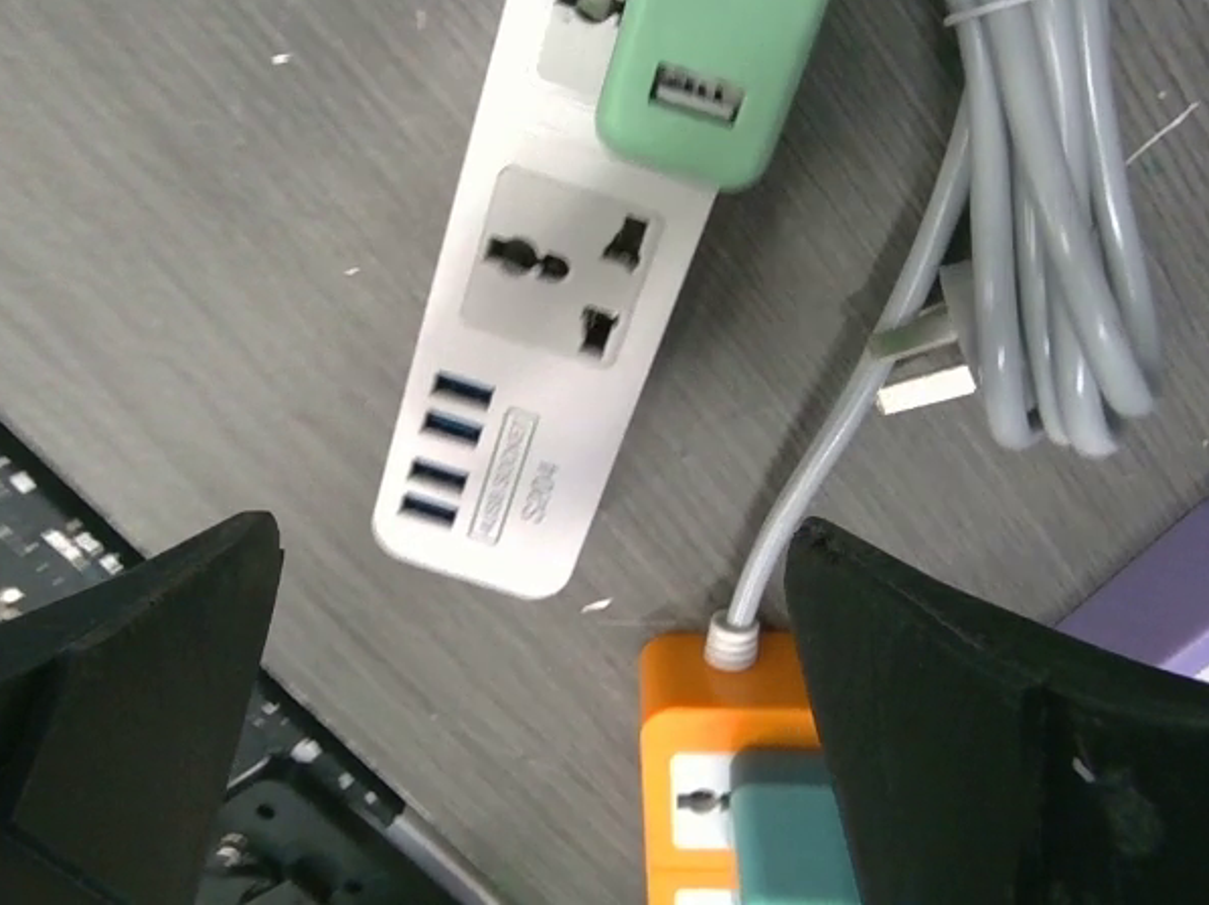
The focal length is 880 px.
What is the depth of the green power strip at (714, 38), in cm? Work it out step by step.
Actual size ≈ 2.5 cm
Endpoints: (625, 7), (803, 69)
Size in pixels = √((803 − 625)² + (69 − 7)²) = 188 px
Distance from the camera = focal length × actual size / size in pixels = 880 × 2.5 / 188 = 11.7 cm
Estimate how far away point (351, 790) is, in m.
0.281
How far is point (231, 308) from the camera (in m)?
0.219
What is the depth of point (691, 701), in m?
0.220
